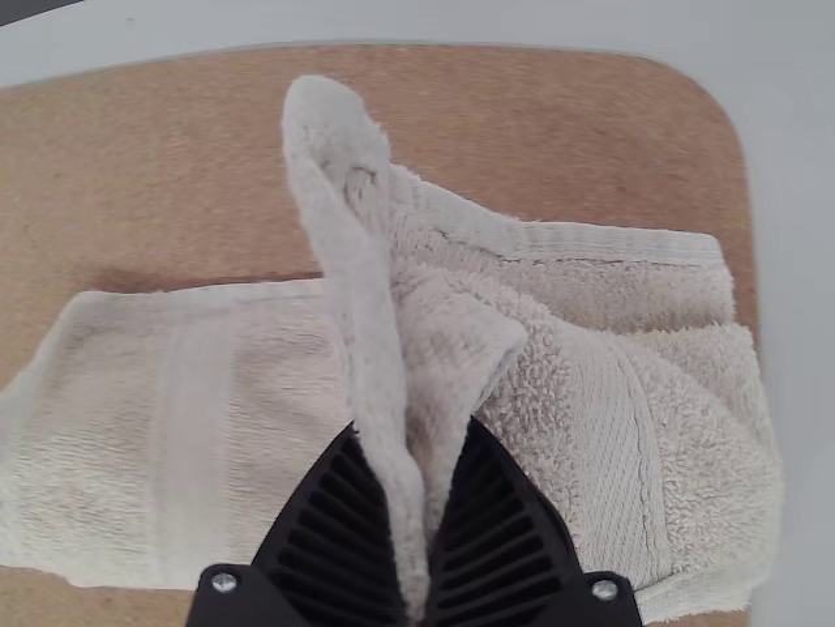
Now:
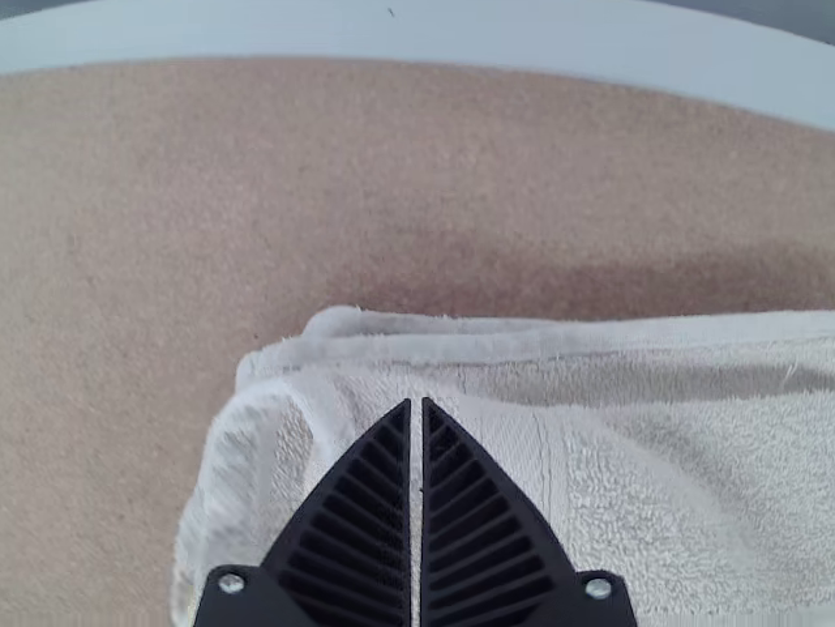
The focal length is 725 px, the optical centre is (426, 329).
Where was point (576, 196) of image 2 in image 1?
[263, 159]
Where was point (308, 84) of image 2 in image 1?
[67, 100]
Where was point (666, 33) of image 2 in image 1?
out of view
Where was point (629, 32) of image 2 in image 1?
out of view
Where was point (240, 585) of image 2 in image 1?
on the gripper
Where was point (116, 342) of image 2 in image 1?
out of view
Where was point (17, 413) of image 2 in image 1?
out of view
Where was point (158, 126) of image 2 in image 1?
out of view
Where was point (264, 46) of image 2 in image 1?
[41, 72]
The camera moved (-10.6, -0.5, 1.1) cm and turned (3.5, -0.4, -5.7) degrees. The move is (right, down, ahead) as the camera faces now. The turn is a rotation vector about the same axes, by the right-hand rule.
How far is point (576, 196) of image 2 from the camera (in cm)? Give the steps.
In image 1: (263, 159)
Lens distortion: too large to triangulate
Estimated depth: about 24.8 cm
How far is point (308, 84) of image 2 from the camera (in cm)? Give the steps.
In image 1: (67, 100)
Lens distortion: too large to triangulate
Estimated depth: about 27.3 cm
